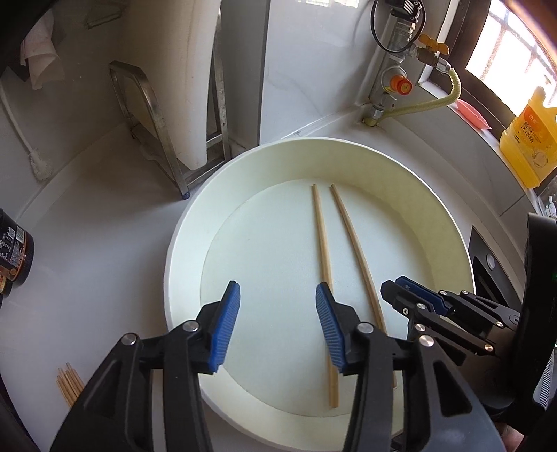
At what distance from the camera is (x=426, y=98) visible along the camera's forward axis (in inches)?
10.77

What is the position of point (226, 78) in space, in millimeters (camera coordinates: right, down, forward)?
(-54, -161, 174)

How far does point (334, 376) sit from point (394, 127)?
45.2cm

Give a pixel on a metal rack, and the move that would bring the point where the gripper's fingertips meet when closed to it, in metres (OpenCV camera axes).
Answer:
(153, 107), offset (-0.106, -0.141, 0.005)

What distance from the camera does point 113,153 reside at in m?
0.287

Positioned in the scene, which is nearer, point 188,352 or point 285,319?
point 188,352

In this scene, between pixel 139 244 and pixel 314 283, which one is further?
pixel 139 244

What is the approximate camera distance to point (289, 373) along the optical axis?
0.155 metres

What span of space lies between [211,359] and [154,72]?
7.81 inches

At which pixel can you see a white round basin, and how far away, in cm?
(181, 243), 14.8 cm

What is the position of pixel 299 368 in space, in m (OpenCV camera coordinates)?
(0.019, 0.118, 0.158)

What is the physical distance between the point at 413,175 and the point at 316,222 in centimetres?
12.9

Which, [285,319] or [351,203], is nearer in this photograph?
[285,319]

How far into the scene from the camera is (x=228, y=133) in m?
0.228

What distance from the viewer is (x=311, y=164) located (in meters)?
0.234

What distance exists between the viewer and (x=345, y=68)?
23.4 centimetres

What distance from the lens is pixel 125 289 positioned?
0.194m

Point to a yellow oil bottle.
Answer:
(529,138)

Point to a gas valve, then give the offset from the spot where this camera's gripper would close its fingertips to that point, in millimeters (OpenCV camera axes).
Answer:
[397, 82], offset (192, -277, 108)

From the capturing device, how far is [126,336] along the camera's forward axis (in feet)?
0.211

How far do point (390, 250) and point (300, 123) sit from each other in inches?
8.01
